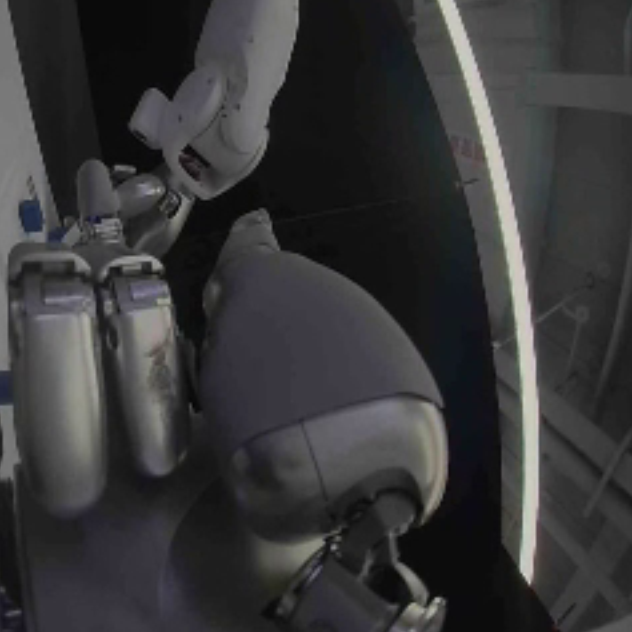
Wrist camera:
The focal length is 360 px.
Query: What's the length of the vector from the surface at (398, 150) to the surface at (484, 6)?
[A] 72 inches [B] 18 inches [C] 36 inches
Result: A
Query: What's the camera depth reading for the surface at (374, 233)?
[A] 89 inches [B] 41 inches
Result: B
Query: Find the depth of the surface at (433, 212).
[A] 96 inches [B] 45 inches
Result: B
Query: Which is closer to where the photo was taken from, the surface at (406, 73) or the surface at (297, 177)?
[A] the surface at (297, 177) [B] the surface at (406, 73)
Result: A
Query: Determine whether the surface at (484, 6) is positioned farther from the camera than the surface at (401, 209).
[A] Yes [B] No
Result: A
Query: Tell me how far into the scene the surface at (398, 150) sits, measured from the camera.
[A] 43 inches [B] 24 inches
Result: A
